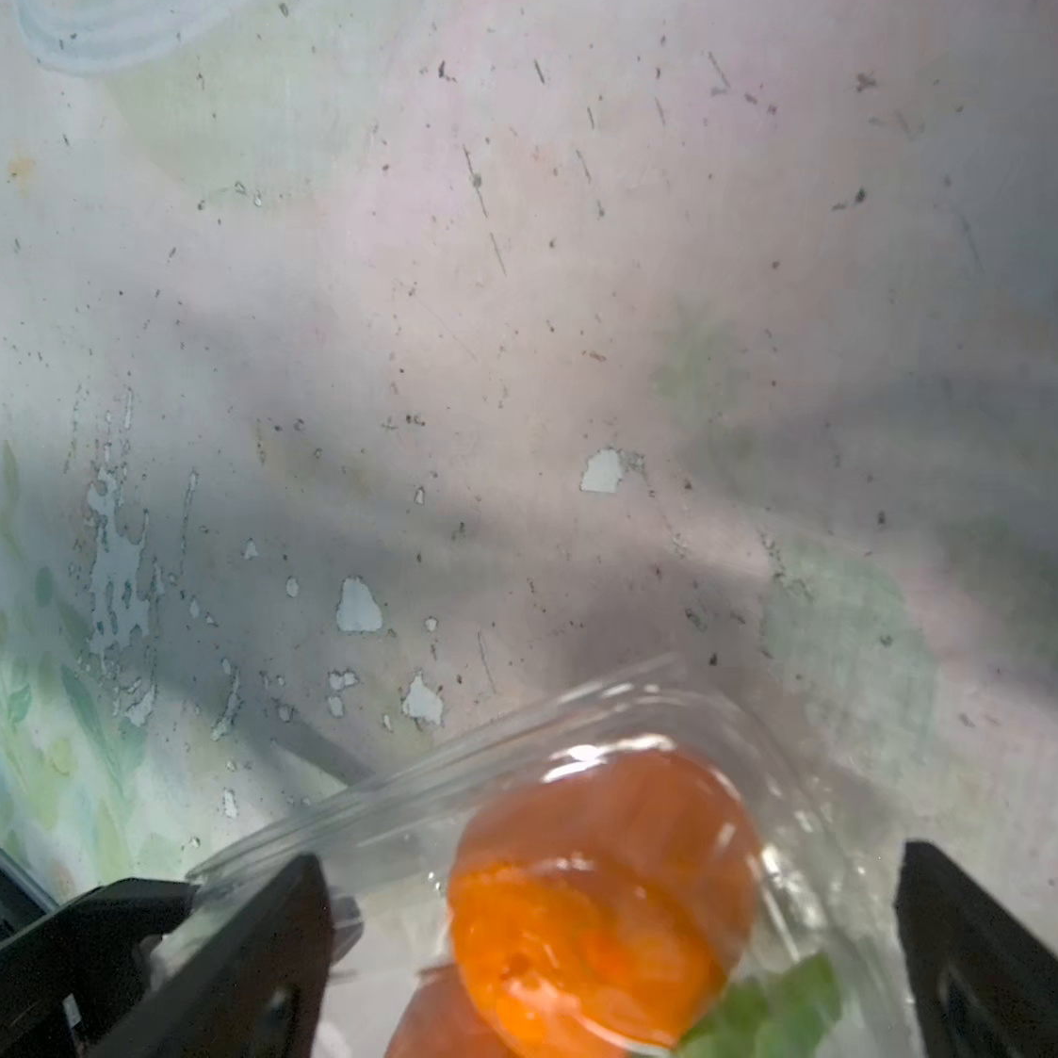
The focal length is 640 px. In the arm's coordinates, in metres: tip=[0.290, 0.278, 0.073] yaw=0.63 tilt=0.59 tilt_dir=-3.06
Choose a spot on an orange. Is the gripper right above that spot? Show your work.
Orange: at (609, 981)
Where the gripper would land: (727, 708)
Gap right in the image ≈ -0.008 m
Gap up in the image ≈ -0.038 m
Image right, in the arm's axes = (cos(yaw), sin(yaw)) = (cos(0.63), sin(0.63)) = (0.808, 0.589)
Image up, in the arm's axes = (-sin(yaw), cos(yaw)) = (-0.589, 0.808)
Move = gap right · image right + gap up · image up = -0.008 · (0.808, 0.589) + (-0.038) · (-0.589, 0.808) = (0.016, -0.035) m
New position = tip + move = (0.290, 0.278) + (0.016, -0.035) = (0.306, 0.243) m
Distance to move = √(0.016² + (-0.035)²) = 0.038 m
Lined up (within 0.02 m)? 0.038 ≥ 0.02, so no
